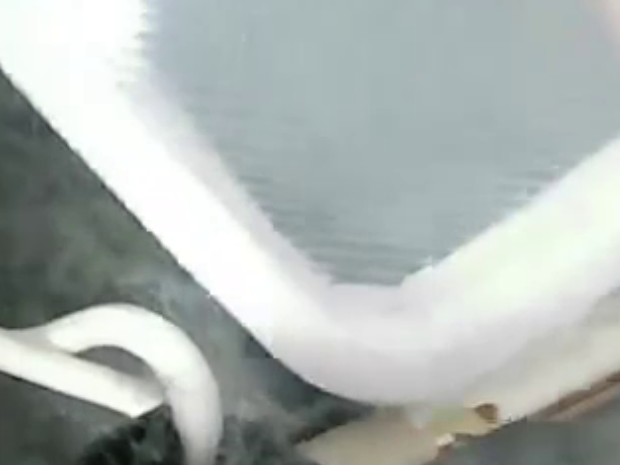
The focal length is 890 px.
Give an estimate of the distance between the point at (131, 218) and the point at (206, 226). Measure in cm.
1.2 cm
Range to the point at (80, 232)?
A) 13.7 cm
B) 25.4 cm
A
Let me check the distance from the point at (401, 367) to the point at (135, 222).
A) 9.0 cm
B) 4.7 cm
B
